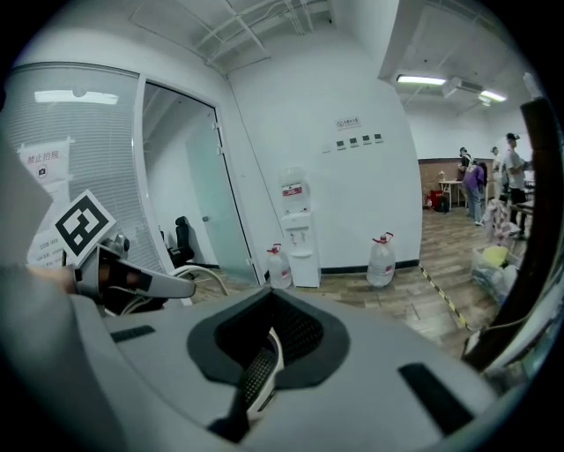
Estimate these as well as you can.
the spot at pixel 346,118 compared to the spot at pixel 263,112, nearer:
The spot at pixel 346,118.
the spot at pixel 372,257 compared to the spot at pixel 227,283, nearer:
The spot at pixel 372,257.
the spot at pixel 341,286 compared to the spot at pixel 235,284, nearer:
The spot at pixel 341,286.
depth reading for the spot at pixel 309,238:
1.22 metres.
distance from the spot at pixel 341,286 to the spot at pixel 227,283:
1.50 metres.
